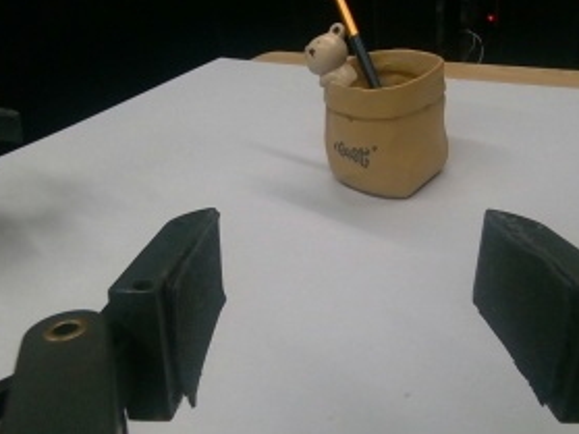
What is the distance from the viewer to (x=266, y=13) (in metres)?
1.365

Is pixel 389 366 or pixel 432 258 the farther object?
pixel 432 258

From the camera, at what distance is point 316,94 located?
496 mm

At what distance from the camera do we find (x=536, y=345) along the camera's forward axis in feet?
0.253

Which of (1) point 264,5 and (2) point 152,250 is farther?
(1) point 264,5

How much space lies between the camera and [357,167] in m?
0.297

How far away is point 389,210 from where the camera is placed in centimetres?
29.2

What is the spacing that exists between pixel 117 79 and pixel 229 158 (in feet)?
2.678

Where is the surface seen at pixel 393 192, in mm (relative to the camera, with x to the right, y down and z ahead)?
(68, -16, 292)

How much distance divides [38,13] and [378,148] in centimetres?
95.2

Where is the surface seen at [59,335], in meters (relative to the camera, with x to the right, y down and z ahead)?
(-0.034, 0.018, 0.068)

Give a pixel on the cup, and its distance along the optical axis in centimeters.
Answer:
(387,121), 26.6 centimeters

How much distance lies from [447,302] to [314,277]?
0.245ft

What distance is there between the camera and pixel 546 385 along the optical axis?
74 mm

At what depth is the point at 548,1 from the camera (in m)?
1.480

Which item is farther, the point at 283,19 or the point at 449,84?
the point at 283,19

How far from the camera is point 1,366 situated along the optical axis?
25.4cm

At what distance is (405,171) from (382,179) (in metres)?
0.015
